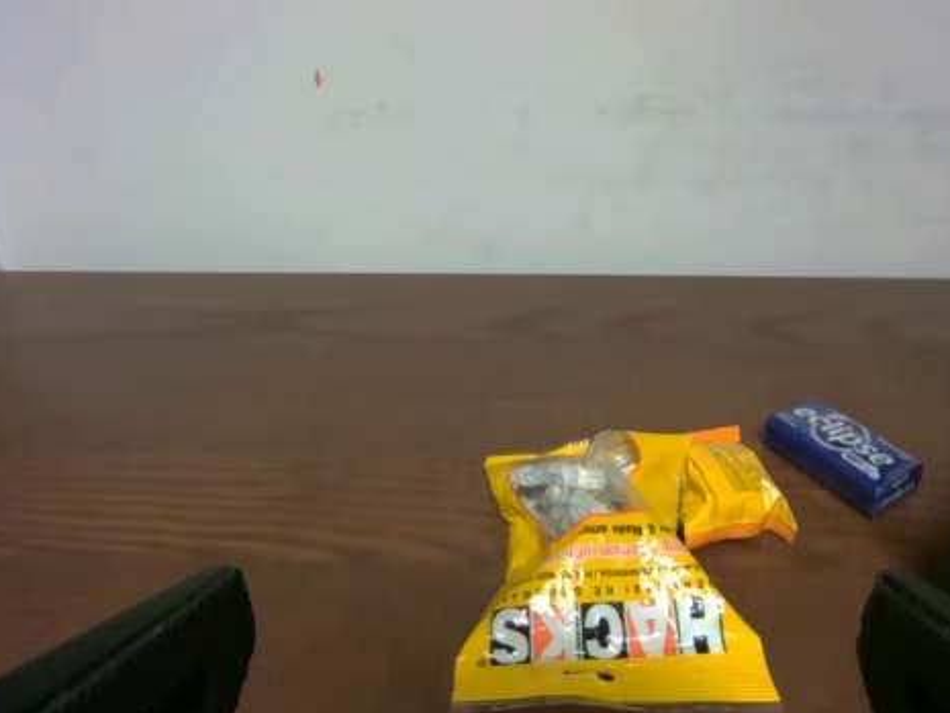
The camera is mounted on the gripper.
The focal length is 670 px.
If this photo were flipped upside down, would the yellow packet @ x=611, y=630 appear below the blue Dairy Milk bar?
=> no
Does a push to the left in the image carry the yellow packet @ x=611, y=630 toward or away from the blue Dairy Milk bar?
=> away from
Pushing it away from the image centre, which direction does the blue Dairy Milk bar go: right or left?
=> right
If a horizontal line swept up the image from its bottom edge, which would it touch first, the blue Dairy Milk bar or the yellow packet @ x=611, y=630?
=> the yellow packet
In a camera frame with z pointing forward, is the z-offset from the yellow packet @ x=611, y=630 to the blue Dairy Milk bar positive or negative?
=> positive
